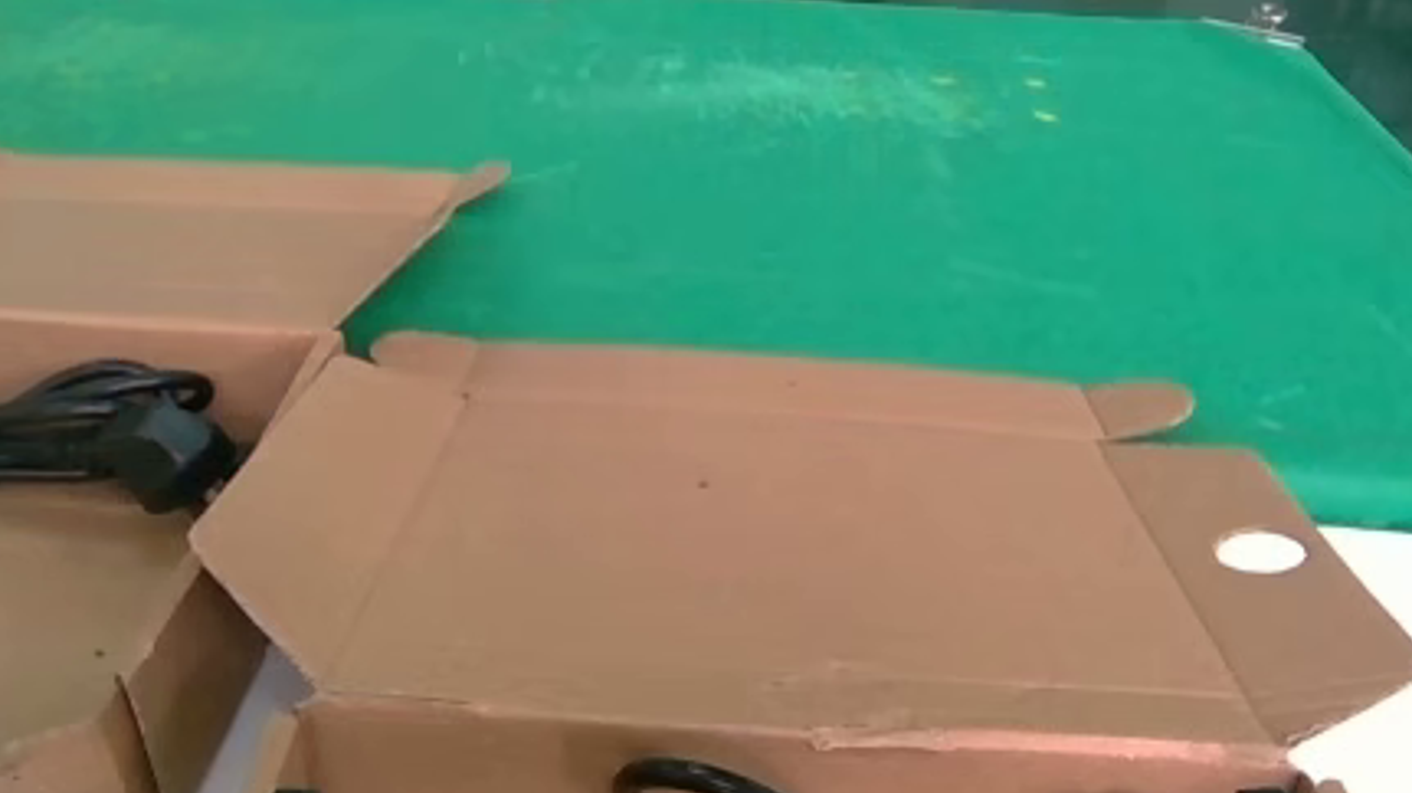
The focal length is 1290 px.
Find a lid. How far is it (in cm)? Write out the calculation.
Location: (896, 548)
Opposite edges: (209, 512), (1347, 574)
Size in the image = √((1347 − 209)² + (574 − 512)²) = 1140 px
Physical size ≈ 31.5 cm
Distance from the camera = focal length × physical size / size in the image = 1290 × 31.5 / 1140 = 35.6 cm
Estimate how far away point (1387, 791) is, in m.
0.351
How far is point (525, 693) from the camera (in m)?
0.310
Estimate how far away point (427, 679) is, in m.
0.312
